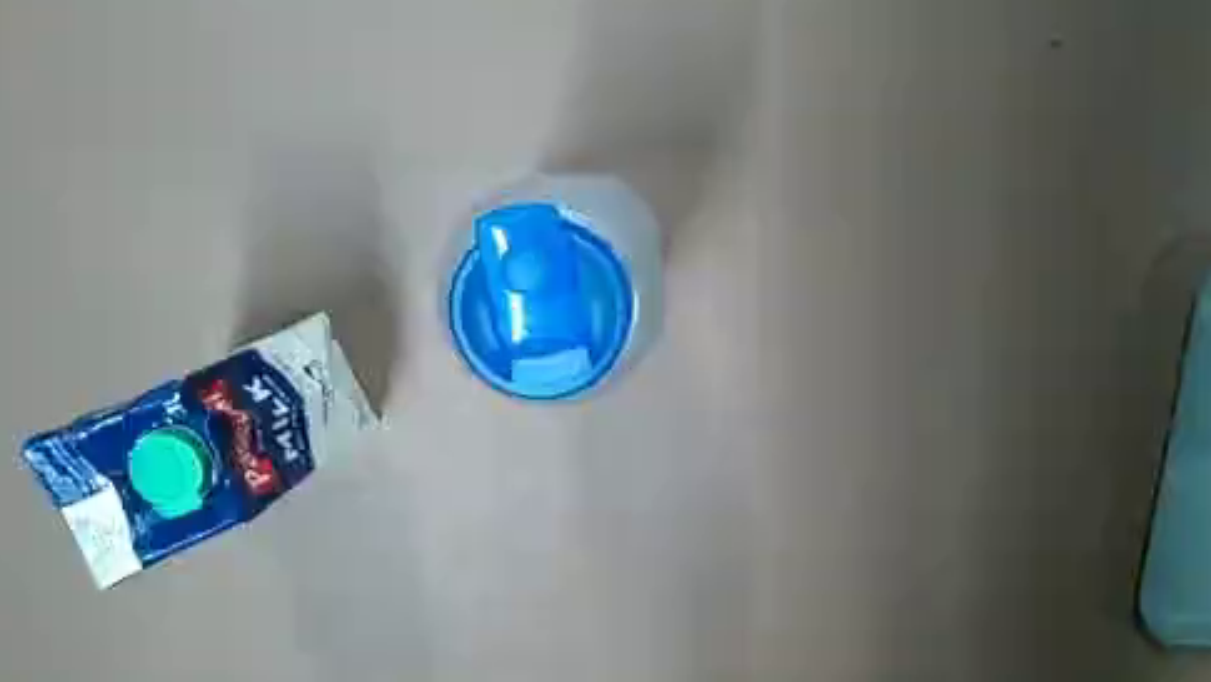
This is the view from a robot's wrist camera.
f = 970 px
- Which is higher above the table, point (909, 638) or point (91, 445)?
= point (91, 445)
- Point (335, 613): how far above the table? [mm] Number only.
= 0
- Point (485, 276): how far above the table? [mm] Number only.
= 250
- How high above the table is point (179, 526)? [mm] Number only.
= 193
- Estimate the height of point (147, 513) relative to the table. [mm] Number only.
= 193
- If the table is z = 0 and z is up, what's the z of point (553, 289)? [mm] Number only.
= 253
